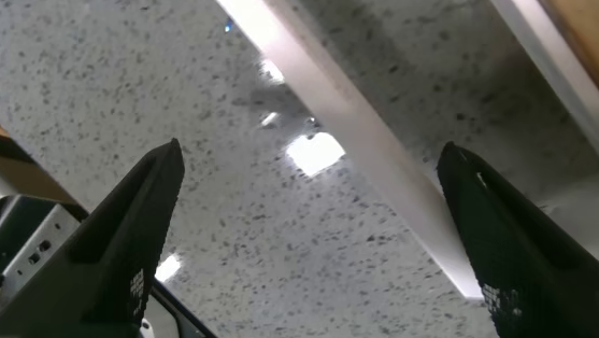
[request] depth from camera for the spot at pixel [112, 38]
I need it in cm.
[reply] That's 15.6 centimetres.
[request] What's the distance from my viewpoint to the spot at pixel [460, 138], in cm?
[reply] The camera is 13.5 centimetres from the spot at pixel [460, 138].
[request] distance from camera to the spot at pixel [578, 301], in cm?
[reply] Roughly 6.9 centimetres.
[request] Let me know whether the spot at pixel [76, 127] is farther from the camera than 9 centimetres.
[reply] Yes
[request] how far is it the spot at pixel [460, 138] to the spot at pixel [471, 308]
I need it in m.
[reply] roughly 0.086 metres
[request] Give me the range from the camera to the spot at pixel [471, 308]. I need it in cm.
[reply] About 16.6 centimetres.
